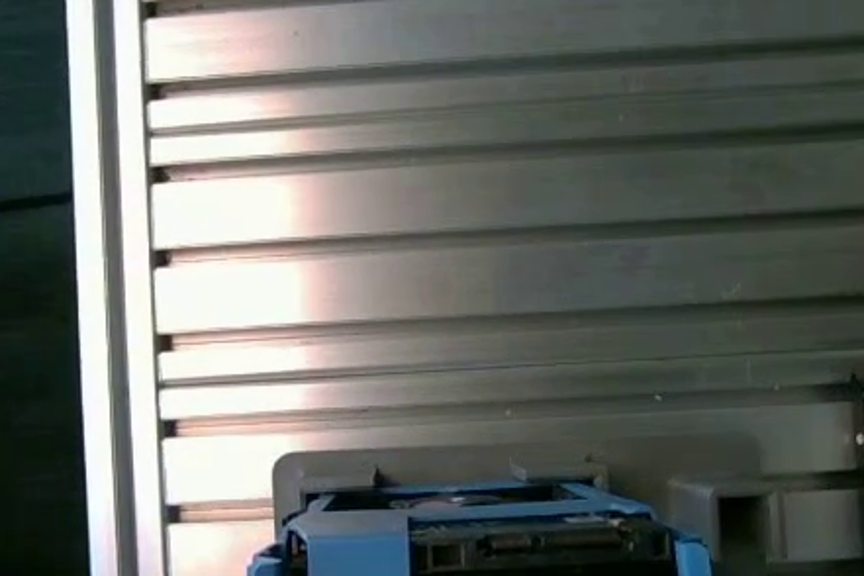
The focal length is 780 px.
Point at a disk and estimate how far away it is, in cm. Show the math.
Position in the image: (477, 561)
Edge pixels: (248, 563), (707, 548)
Size in pixels = sqrt((707 - 248)**2 + (563 - 548)**2) = 459 px
Real size ~ 11.3 cm
Depth = focal length * real size / size in pixels = 780 * 11.3 / 459 = 19.2 cm
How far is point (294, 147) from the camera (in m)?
0.360
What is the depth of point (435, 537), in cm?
20.1
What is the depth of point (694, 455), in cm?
34.4
